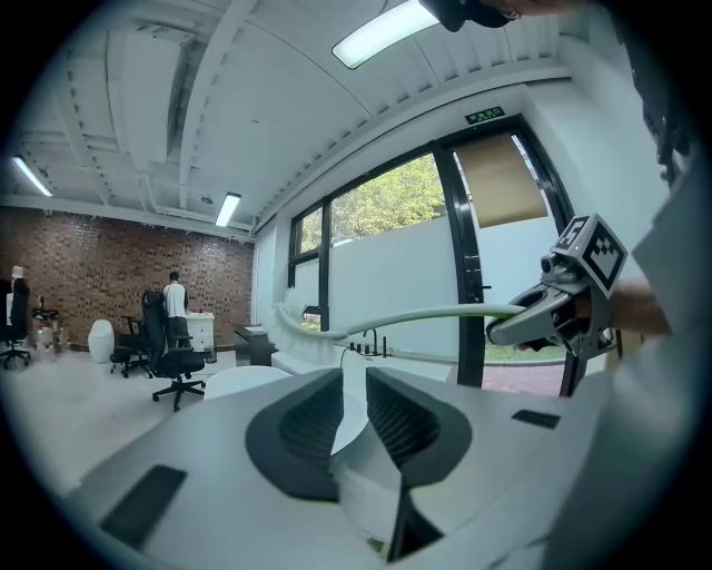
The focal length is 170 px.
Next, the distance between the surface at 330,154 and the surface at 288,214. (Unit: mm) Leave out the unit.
1834
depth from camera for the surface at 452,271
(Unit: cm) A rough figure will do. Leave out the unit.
149
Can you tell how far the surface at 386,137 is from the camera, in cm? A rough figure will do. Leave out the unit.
166
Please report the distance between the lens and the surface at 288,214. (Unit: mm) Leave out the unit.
3487
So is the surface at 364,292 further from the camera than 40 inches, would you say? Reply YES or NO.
YES
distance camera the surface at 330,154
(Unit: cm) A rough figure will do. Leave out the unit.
211
